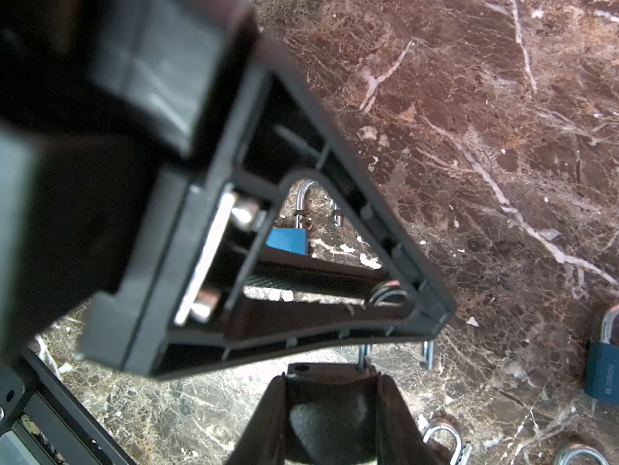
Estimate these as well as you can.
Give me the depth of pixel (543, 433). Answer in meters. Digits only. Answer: 0.166
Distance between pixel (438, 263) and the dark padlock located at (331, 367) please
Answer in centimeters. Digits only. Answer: 14.3
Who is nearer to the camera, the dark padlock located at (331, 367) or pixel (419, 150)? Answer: dark padlock located at (331, 367)
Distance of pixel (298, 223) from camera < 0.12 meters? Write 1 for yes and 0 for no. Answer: 0
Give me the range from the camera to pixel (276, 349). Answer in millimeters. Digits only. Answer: 64
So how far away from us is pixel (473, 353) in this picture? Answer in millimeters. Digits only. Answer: 182
